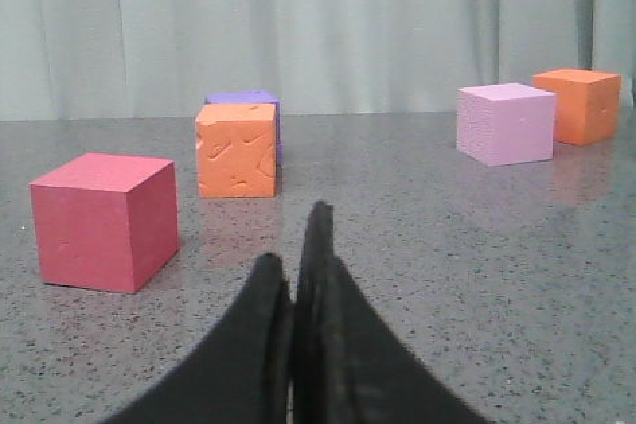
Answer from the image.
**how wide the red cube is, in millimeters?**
Approximately 80 mm.

